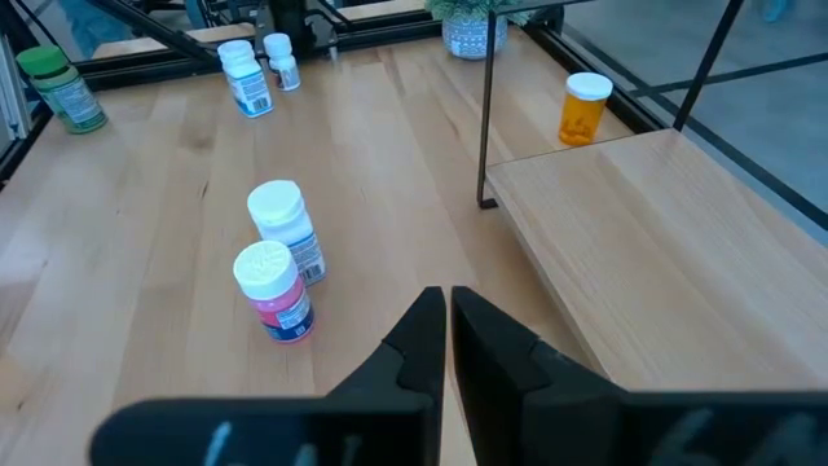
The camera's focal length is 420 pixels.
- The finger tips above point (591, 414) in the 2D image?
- Yes
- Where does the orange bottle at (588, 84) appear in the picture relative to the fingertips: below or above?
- Above
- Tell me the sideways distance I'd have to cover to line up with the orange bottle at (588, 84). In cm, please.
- Right: 16.7 cm
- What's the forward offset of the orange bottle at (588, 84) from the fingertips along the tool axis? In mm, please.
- 355 mm
